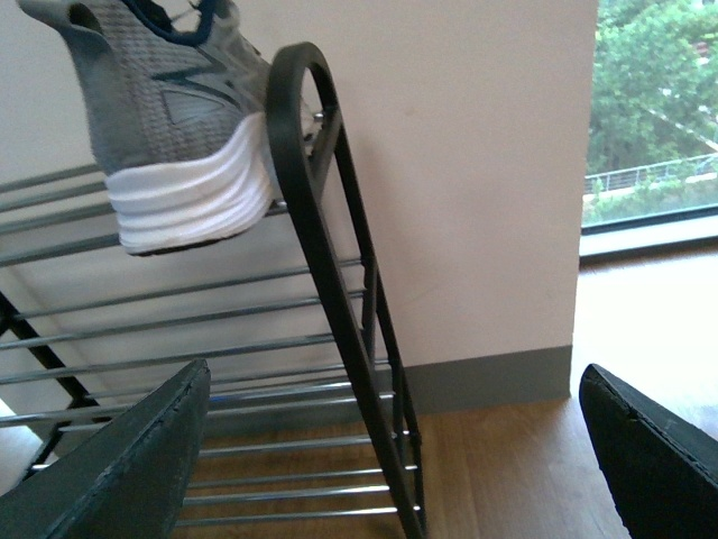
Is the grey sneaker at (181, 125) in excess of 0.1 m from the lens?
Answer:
Yes.
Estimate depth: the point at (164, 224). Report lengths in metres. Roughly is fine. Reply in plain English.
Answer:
That's 0.23 m.
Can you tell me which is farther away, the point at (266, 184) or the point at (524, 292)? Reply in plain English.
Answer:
the point at (524, 292)
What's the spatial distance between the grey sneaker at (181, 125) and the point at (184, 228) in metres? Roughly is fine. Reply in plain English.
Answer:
I'd say 0.05 m.
